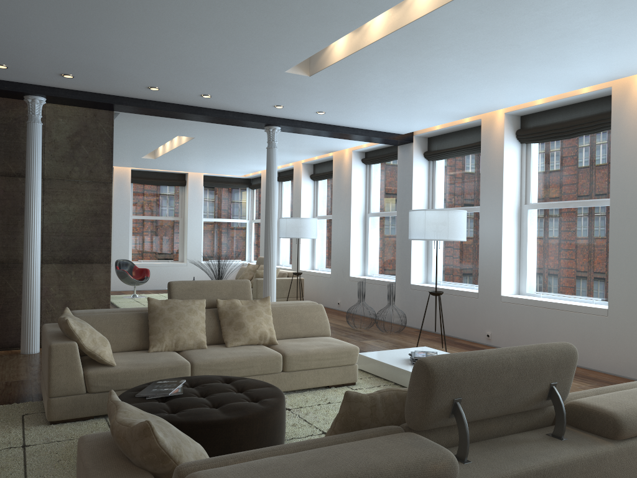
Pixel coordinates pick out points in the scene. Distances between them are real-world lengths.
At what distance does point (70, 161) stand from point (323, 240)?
6051 millimetres

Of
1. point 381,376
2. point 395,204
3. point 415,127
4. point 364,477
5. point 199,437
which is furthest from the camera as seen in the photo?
point 395,204

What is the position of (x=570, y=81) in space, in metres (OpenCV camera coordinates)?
(2.57, -1.60, 5.62)

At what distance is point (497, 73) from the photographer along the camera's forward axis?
5.39 meters

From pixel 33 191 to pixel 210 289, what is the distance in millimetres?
2665

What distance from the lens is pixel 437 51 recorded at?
15.8 feet

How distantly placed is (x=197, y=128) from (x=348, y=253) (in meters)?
3.61

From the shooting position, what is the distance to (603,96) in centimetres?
613

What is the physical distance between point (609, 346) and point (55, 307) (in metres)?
6.24

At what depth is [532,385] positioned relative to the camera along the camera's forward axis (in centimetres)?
211

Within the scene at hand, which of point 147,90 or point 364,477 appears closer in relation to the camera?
point 364,477

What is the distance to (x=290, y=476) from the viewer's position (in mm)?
1499

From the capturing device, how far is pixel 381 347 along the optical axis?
6943 mm

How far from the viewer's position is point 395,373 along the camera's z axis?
5.08 meters

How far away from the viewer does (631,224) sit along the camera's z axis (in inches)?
219

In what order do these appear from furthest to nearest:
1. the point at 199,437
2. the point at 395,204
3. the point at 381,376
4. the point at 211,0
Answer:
the point at 395,204 → the point at 381,376 → the point at 211,0 → the point at 199,437

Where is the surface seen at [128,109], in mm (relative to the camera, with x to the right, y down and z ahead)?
(-2323, -1585, 6742)

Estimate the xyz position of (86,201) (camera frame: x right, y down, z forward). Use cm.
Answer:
(-284, -46, 675)

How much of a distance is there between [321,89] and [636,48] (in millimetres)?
3017

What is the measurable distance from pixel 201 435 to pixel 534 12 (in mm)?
3577

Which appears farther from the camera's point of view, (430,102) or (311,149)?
(311,149)

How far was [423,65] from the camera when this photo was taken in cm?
518

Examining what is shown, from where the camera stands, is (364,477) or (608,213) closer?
(364,477)
